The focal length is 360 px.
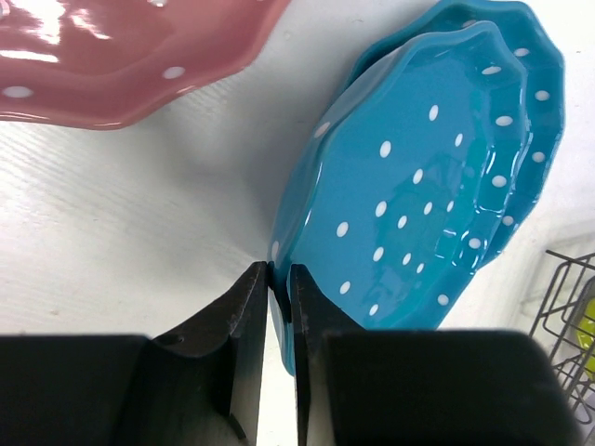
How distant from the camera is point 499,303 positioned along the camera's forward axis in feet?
1.188

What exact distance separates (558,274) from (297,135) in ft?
1.142

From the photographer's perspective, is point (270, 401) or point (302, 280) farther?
point (270, 401)

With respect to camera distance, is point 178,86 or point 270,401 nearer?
point 178,86

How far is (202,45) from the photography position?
0.129 meters

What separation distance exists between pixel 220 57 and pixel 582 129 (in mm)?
309

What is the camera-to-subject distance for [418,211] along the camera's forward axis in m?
0.227

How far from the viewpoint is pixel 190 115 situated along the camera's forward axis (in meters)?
0.171

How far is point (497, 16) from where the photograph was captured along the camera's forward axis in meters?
0.184

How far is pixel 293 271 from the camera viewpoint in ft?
0.432

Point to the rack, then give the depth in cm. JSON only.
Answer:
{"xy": [567, 317], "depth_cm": 43.9}

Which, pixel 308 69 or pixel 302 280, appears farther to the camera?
pixel 308 69

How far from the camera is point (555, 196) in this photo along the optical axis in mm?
319

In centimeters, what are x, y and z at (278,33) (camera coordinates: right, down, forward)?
(-0.7, -9.2, 17.0)

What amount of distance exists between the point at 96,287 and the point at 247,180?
98 millimetres

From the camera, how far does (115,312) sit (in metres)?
0.202

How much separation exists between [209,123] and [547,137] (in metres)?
0.219

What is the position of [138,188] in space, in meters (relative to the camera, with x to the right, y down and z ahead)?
(-0.076, -0.020, 0.177)

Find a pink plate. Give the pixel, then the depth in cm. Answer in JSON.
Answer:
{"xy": [121, 55], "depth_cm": 12.2}
